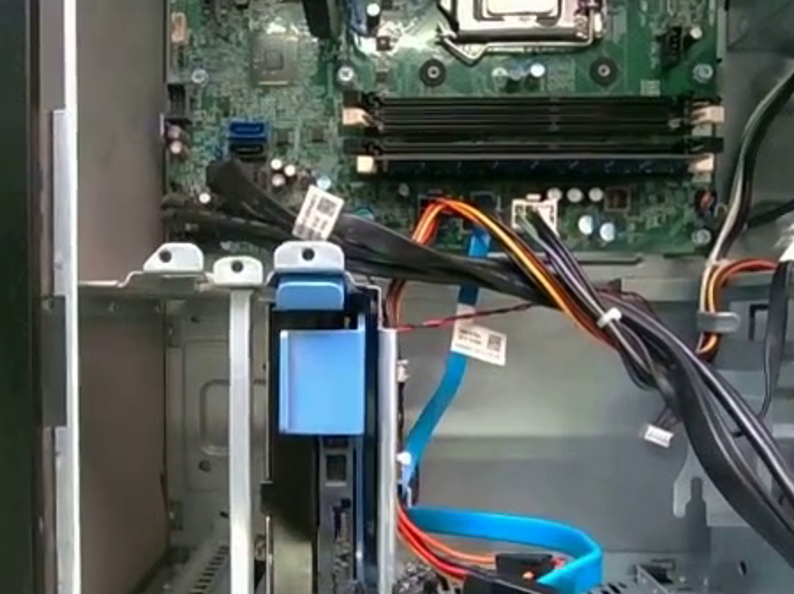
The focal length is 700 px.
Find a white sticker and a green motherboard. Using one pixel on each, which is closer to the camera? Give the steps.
White sticker: at (477, 342), depth ≈ 27.4 cm
Green motherboard: at (251, 64), depth ≈ 31.2 cm
Compare the depths: 27.4 < 31.2
Closer: white sticker
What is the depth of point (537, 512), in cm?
33.2
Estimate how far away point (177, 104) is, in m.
0.312
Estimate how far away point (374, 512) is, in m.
0.187
